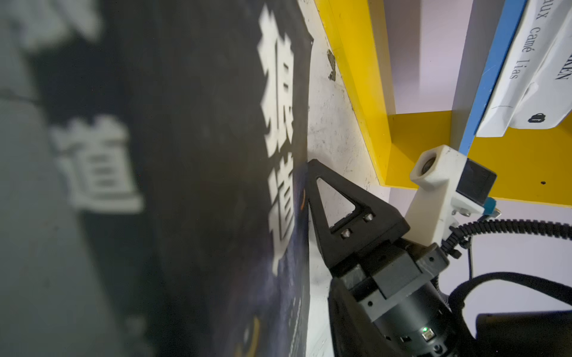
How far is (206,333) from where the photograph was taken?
0.205ft

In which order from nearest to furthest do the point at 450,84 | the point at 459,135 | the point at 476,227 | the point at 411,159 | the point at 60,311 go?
the point at 60,311 < the point at 476,227 < the point at 459,135 < the point at 411,159 < the point at 450,84

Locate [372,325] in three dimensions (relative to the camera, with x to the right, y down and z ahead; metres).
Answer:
(0.031, 0.047, 0.067)

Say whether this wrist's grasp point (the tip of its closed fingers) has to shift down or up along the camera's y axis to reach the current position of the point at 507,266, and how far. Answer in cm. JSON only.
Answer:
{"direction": "down", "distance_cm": 17.5}

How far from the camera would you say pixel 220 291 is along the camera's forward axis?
0.112 meters

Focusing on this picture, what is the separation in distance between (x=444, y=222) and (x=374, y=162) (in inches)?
11.10

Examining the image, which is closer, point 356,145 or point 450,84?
point 356,145

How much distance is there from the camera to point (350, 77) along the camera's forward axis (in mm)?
243

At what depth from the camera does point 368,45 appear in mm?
288

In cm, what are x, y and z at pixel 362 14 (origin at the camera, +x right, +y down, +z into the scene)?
(10.3, -19.2, 25.4)

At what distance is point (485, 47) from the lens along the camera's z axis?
0.621 feet

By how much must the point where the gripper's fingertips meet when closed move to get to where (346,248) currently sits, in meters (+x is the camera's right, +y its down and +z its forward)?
(0.051, 0.002, 0.061)

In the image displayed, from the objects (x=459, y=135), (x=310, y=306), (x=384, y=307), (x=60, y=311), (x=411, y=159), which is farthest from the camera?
(x=411, y=159)

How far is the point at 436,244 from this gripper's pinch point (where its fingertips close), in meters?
0.114

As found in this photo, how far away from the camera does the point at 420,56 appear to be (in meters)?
0.497

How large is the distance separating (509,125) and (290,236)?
284 millimetres

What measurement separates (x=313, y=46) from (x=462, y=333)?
24.0 centimetres

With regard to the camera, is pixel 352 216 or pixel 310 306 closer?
pixel 352 216

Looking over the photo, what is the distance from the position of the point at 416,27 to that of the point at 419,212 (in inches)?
18.14

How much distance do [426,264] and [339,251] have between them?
0.185ft

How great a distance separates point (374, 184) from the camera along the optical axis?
460mm

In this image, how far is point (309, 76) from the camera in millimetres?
177

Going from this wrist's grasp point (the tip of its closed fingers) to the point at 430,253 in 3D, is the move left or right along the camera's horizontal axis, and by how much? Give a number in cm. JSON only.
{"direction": "right", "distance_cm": 10.0}

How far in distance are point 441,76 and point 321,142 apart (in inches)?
20.99

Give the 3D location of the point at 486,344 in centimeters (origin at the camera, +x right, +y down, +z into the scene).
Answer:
(14.1, 10.8, 13.7)

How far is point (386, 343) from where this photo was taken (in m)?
0.061

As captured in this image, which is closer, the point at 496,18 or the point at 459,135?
the point at 496,18
